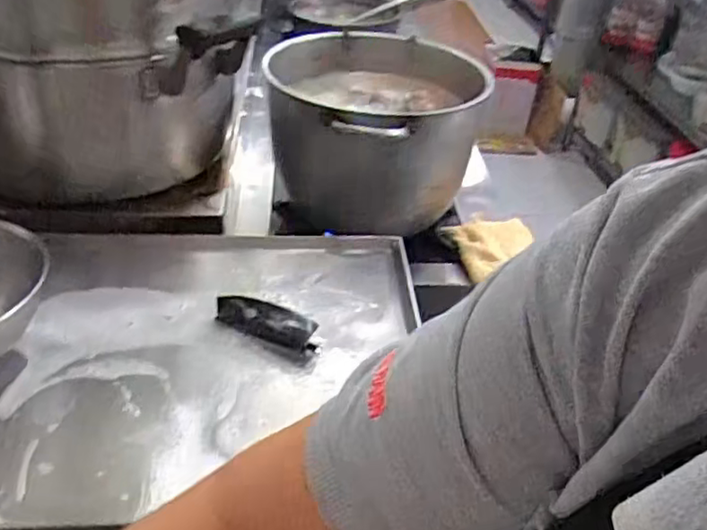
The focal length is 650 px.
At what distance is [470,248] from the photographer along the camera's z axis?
3.177ft

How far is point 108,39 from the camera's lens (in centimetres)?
69.1

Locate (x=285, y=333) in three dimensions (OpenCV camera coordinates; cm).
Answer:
(-7.0, 7.0, 66.9)

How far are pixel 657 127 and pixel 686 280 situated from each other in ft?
8.27

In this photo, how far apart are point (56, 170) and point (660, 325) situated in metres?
0.77

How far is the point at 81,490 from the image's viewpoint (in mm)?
524

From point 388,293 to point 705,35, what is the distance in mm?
2273

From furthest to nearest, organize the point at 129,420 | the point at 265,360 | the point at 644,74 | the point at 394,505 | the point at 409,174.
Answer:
the point at 644,74
the point at 409,174
the point at 265,360
the point at 129,420
the point at 394,505

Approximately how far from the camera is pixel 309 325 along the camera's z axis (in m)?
0.66

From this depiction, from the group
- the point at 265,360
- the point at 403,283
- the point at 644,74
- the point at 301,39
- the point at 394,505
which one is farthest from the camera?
the point at 644,74

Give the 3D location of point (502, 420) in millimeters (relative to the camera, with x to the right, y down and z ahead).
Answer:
(51, 53, 223)

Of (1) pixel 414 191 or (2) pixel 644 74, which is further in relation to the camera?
(2) pixel 644 74

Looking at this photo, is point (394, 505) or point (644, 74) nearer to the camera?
point (394, 505)

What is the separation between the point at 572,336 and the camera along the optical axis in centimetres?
20.4

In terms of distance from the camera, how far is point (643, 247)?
0.652 feet

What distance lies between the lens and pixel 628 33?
2.60 metres

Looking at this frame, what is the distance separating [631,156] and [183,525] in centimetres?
239.0

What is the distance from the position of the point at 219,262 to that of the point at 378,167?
0.23 m

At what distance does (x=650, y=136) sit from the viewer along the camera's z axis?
2.42 m

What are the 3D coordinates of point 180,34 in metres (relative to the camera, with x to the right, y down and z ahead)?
(-0.180, -0.241, 0.682)

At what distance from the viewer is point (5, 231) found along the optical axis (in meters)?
0.68

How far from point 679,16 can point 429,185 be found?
2.02 meters

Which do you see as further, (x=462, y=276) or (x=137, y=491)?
(x=462, y=276)
